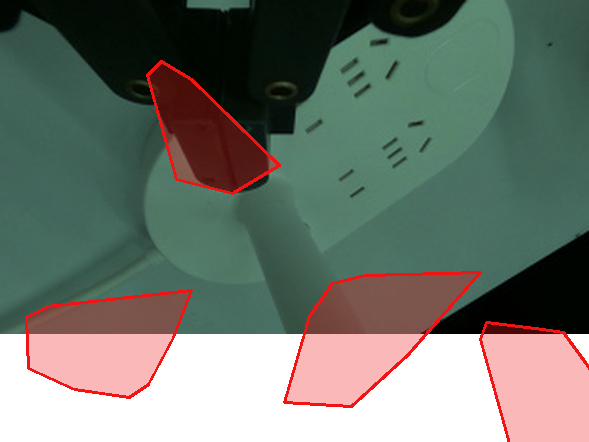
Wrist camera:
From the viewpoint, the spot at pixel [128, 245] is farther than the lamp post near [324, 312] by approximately 8.9 cm.
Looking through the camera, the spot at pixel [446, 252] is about 29.7 cm away.
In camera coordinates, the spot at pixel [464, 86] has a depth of 18.8 cm.
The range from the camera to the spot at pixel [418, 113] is 18.8 cm.
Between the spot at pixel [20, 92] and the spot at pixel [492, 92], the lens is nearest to the spot at pixel [20, 92].
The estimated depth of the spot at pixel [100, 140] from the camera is 17.8 cm.
